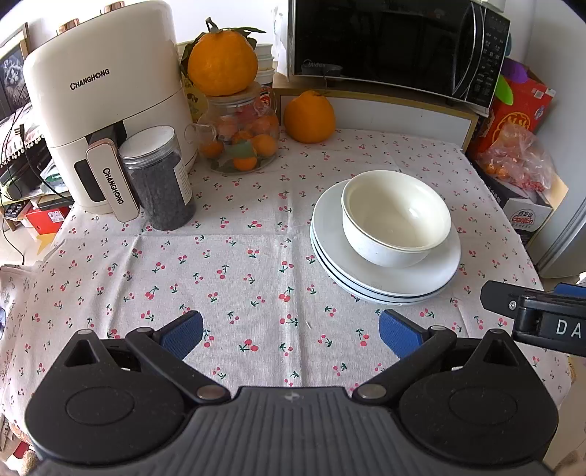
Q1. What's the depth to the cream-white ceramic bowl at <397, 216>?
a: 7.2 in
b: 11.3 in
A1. b

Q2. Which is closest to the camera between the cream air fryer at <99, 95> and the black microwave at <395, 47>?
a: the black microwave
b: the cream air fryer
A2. b

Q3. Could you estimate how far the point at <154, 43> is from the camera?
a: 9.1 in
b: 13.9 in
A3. a

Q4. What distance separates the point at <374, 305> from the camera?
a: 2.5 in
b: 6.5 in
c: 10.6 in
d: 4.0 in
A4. c

